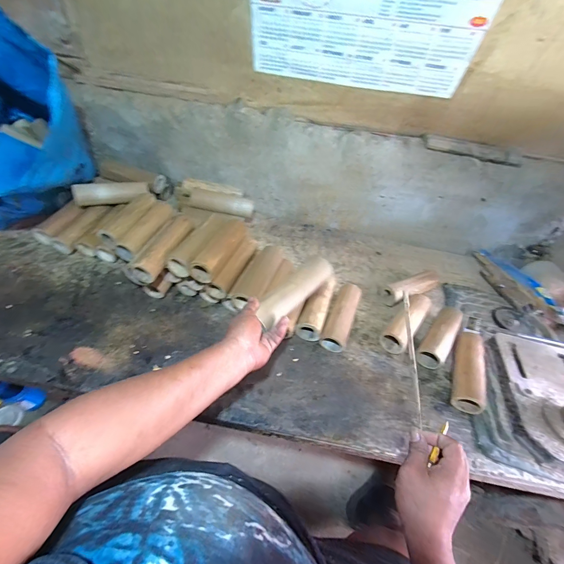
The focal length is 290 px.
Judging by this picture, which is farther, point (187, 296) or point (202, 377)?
point (187, 296)

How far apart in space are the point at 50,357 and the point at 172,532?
0.475m

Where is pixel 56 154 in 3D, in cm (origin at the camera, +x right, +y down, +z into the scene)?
(-48.0, -26.9, 61.0)

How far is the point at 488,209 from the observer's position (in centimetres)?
92.0

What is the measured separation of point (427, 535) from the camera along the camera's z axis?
0.319 m

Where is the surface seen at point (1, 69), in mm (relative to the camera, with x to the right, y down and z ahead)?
(-596, -448, 616)

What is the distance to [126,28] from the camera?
0.751m

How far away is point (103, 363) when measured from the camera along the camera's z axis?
1.839 ft

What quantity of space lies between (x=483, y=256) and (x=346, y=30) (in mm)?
756

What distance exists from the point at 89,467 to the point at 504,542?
3.877 ft

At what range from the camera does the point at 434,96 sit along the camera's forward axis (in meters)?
0.742

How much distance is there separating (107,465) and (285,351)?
40.0 cm

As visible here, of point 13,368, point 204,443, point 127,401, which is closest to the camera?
point 127,401

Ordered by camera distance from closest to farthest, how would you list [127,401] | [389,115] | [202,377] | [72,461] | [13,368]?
[72,461] → [127,401] → [202,377] → [13,368] → [389,115]

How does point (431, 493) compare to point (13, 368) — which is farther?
point (13, 368)

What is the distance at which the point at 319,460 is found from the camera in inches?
37.63

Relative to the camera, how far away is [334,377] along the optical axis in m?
0.617

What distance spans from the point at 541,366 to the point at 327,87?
825 mm

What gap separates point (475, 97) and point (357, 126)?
280 mm

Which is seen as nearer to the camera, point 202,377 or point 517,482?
point 202,377

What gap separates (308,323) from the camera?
2.089 feet

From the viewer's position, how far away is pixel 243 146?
2.870 feet

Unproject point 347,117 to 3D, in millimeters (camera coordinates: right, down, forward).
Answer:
(177, -454, 855)
